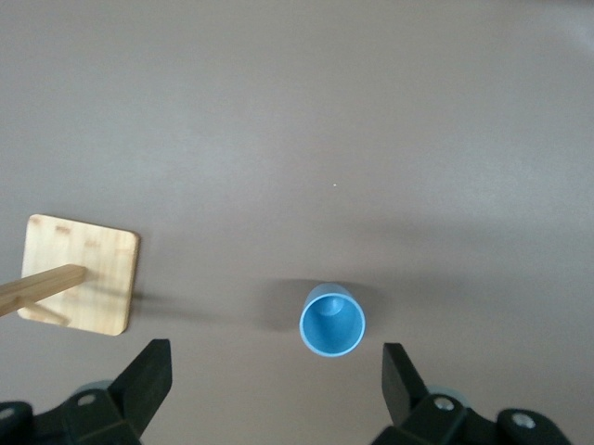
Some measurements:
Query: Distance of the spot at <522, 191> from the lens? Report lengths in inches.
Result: 20.6
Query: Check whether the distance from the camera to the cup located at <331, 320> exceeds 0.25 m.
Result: Yes
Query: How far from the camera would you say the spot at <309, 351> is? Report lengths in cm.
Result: 54.6
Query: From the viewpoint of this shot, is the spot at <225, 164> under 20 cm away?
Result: No
